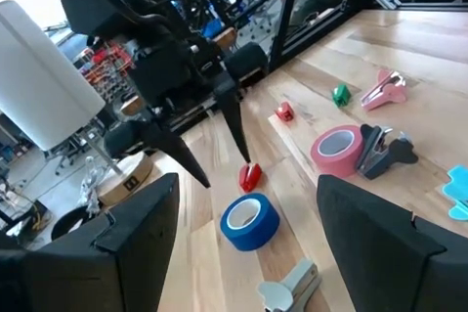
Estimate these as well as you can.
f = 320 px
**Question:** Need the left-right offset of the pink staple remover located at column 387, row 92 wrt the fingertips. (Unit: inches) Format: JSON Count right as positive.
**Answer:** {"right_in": 7.4}

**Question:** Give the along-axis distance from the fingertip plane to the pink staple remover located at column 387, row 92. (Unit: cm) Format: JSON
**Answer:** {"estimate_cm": 28.1}

